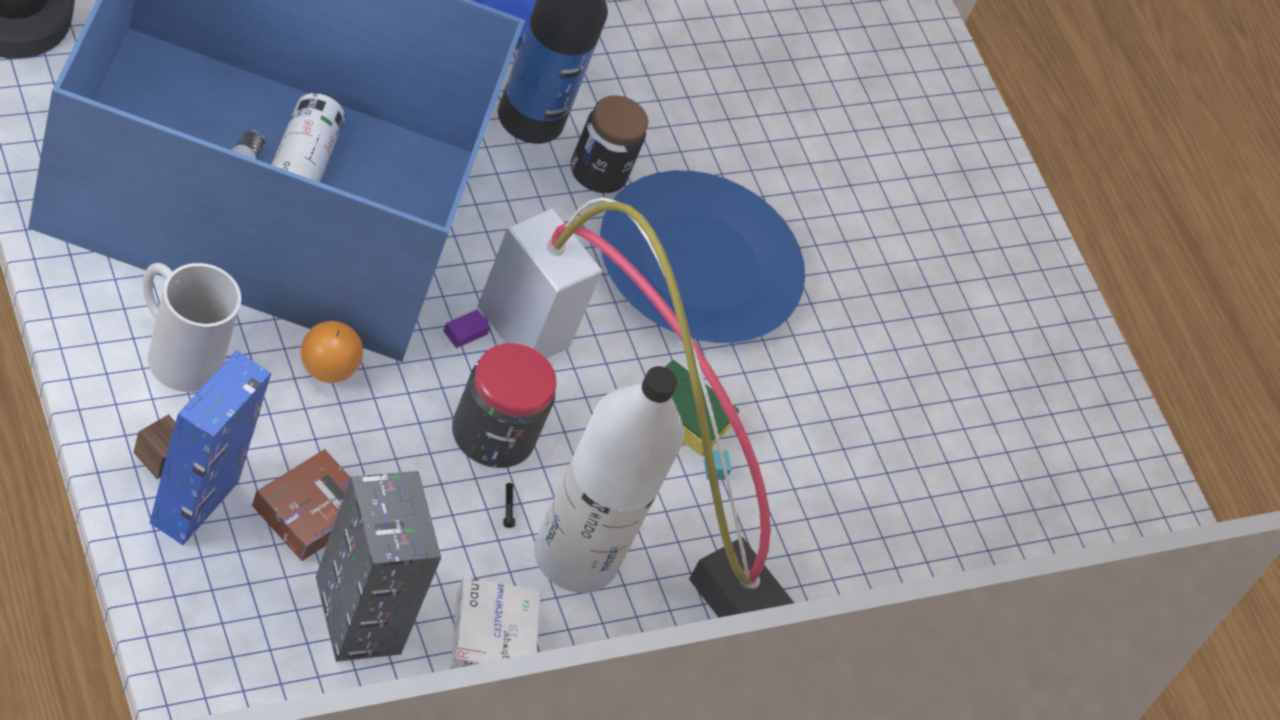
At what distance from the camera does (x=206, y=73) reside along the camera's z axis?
3.170 meters

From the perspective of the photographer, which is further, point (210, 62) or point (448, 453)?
point (210, 62)

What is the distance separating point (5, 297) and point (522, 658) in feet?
4.938

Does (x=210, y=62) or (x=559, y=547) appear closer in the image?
(x=559, y=547)

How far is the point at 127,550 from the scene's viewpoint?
2.815 m

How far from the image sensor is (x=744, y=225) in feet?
10.648

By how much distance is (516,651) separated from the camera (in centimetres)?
283.2

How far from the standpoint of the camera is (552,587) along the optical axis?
9.579 feet

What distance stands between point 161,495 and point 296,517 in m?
0.136

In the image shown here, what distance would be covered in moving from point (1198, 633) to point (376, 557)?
1.027 m

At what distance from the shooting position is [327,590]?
2.815 m

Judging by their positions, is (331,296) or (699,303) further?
(699,303)

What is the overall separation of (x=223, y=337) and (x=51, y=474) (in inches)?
41.22

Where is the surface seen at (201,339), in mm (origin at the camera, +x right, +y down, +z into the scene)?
(-423, -20, 2864)

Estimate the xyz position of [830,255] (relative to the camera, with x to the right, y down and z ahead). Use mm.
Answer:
(209, -115, 3264)

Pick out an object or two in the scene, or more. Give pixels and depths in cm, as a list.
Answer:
- mug [190, 323]: 284.4 cm
- box [377, 565]: 266.9 cm

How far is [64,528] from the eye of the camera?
3.808 metres

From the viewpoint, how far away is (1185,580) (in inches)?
121.70
